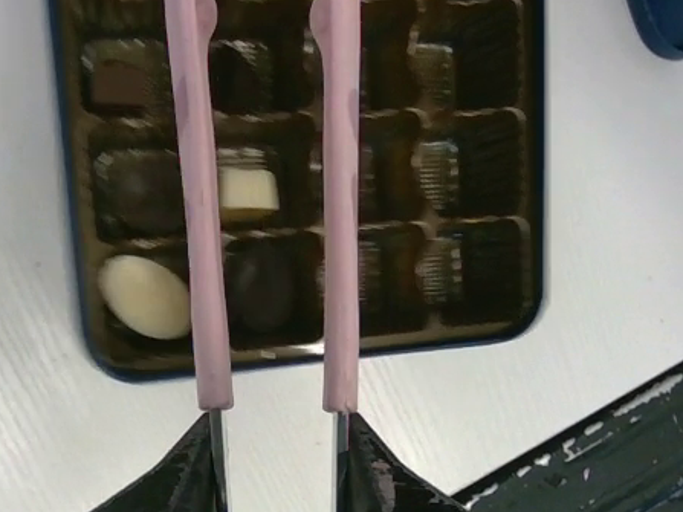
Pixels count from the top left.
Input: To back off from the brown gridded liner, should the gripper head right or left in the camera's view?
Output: left
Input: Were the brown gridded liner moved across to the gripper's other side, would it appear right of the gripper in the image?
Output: no
